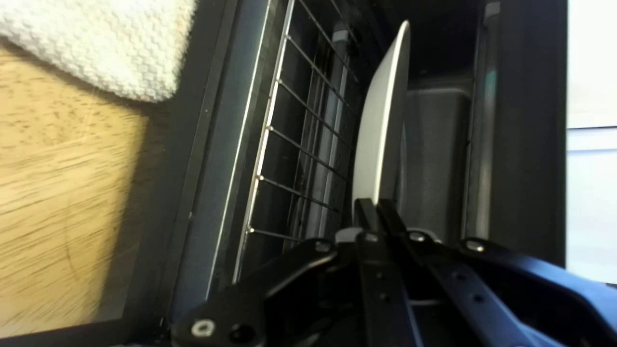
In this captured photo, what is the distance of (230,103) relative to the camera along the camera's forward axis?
0.21m

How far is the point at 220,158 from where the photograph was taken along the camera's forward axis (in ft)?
0.65

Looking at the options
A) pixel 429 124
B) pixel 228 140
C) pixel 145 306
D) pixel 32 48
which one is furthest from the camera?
pixel 429 124

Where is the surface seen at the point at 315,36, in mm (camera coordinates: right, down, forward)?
(4, -123, 311)

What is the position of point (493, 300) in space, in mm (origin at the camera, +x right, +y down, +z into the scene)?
(45, 31, 87)

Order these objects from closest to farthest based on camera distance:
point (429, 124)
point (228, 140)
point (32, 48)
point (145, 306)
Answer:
point (32, 48) < point (145, 306) < point (228, 140) < point (429, 124)

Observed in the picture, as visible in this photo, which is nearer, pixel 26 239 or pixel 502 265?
pixel 502 265

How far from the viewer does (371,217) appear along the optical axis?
0.479 ft

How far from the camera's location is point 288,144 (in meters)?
0.28

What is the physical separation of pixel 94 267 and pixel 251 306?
12.8 cm

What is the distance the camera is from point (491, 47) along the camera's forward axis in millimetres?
239

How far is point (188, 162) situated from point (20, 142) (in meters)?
0.07

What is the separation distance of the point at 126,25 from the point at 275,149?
5.00 inches

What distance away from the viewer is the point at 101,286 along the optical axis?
0.18 metres

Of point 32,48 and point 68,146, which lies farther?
point 68,146

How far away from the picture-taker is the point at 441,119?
1.223 feet

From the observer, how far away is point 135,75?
17.6 cm

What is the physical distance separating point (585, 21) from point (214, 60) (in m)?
1.13

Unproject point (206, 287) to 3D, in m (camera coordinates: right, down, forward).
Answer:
(-0.053, 0.057, 0.180)

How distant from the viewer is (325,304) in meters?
0.12

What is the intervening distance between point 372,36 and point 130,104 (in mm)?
217

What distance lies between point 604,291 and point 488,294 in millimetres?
36
